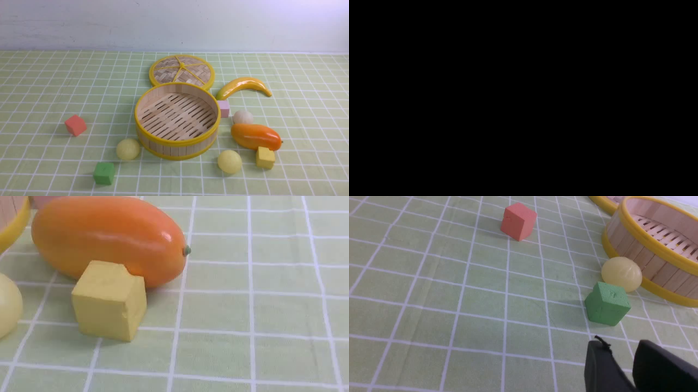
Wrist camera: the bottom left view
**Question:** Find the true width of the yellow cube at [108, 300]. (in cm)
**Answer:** approx. 5.1 cm

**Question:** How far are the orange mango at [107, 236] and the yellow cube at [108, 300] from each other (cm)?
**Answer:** approx. 4.9 cm

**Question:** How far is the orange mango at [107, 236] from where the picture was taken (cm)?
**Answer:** approx. 31.6 cm

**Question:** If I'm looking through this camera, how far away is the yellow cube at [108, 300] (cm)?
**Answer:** approx. 29.2 cm

